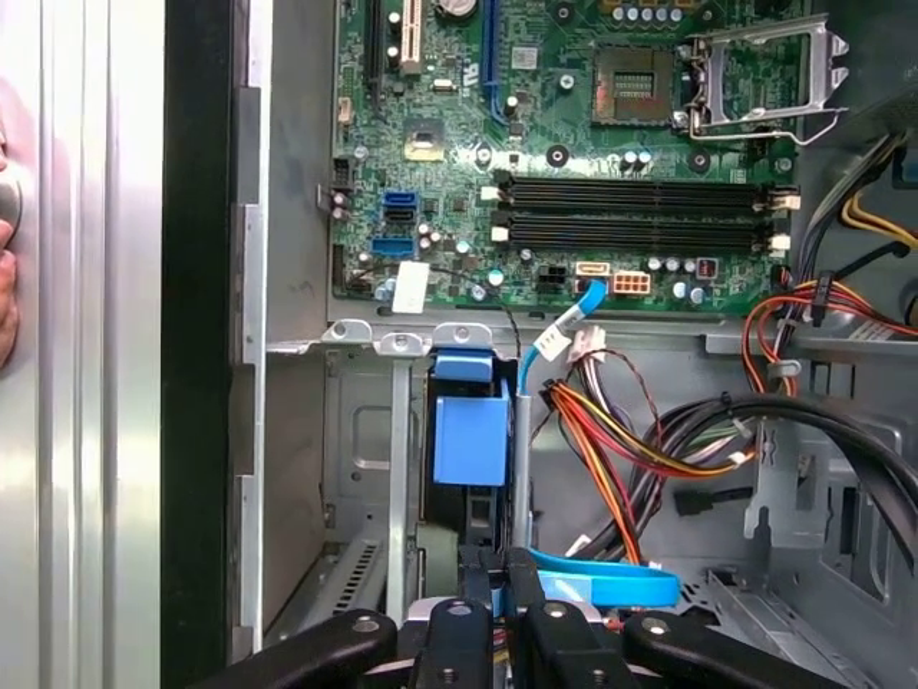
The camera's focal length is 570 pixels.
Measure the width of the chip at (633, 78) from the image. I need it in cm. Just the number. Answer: 4.1
